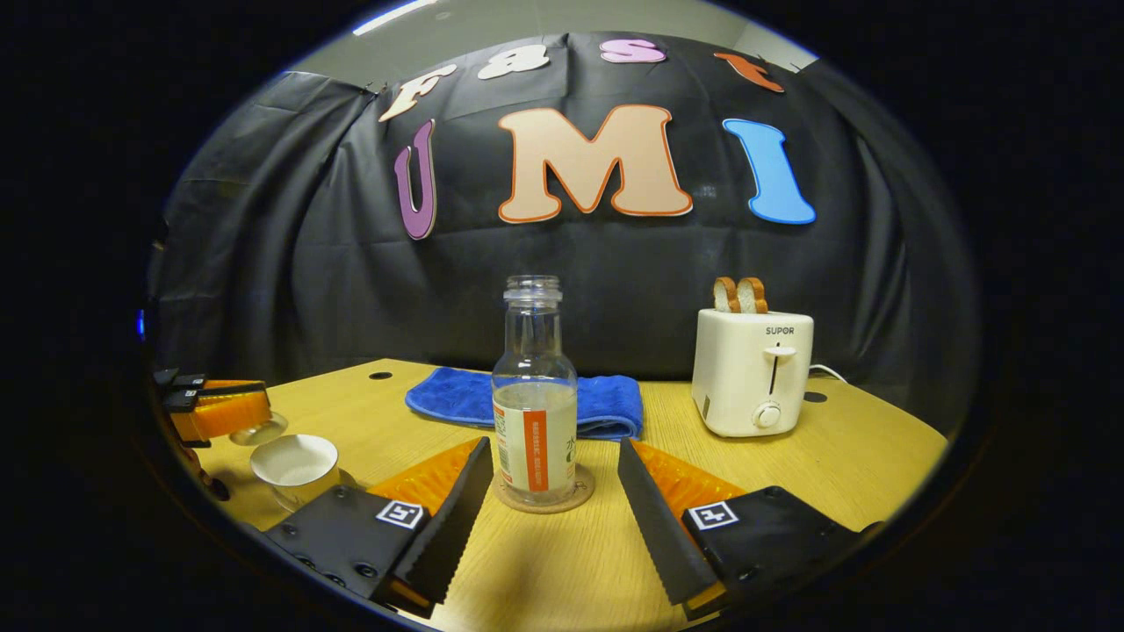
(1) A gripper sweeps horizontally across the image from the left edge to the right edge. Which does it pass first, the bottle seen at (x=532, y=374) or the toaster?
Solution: the bottle
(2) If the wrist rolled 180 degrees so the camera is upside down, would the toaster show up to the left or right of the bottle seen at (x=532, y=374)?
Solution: left
